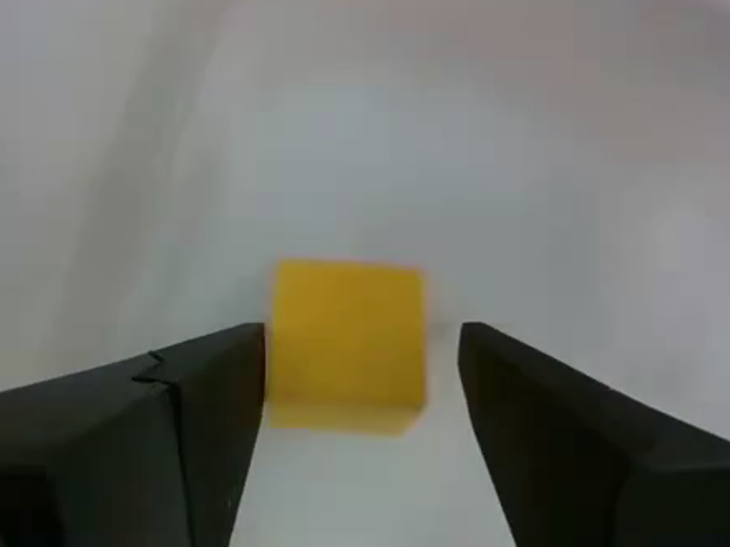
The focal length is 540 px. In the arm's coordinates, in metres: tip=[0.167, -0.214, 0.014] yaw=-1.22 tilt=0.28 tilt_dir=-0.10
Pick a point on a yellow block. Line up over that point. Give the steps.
Yellow block: pixel (346, 345)
Spot straight below the gripper: (364, 348)
Offset right in the picture ≈ -0.003 m
Offset up in the picture ≈ 0.001 m
Picture right, in the arm's axes = (cos(yaw), sin(yaw)) = (cos(-1.22), sin(-1.22)) = (0.344, -0.939)
Picture up, in the arm's axes = (-sin(yaw), cos(yaw)) = (0.939, 0.344)
Move = offset right * picture right + offset up * picture up = -0.003 * (0.344, -0.939) + 0.001 * (0.939, 0.344) = (0.000, 0.003) m
Goal = tip + move = (0.167, -0.214) + (0.000, 0.003) = (0.167, -0.211) m
Distance to move = sqrt(0.000^2 + 0.003^2) = 0.003 m
Already lined up (within 0.02 m)? 0.003 < 0.02, so yes
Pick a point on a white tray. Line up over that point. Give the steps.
White tray: pixel (574, 152)
Spot straight below the gripper: (364, 348)
Offset right in the picture ≈ 0.065 m
Offset up in the picture ≈ 0.043 m
Picture right, in the arm's axes = (cos(yaw), sin(yaw)) = (cos(-1.22), sin(-1.22)) = (0.344, -0.939)
Picture up, in the arm's axes = (-sin(yaw), cos(yaw)) = (0.939, 0.344)
Move = offset right * picture right + offset up * picture up = 0.065 * (0.344, -0.939) + 0.043 * (0.939, 0.344) = (0.063, -0.046) m
Goal = tip + move = (0.167, -0.214) + (0.063, -0.046) = (0.230, -0.260) m
Distance to move = sqrt(0.063^2 + (-0.046)^2) = 0.078 m
Already lined up (within 0.02 m)? 0.078 >= 0.02, so no
